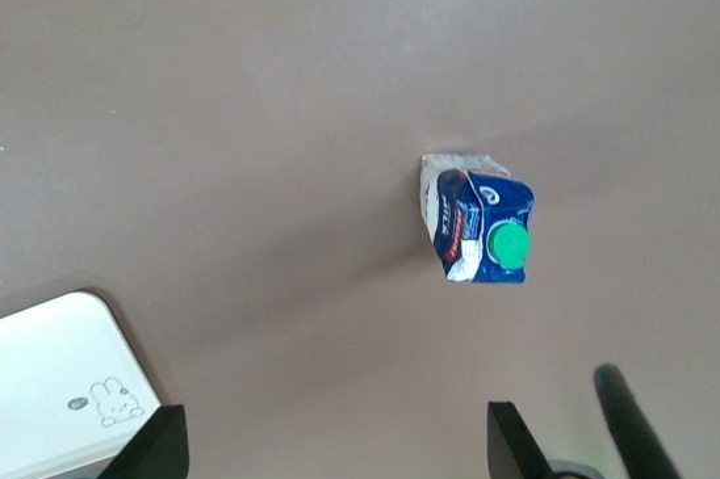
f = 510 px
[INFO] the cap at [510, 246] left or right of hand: right
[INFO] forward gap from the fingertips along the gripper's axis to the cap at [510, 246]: 222 millimetres
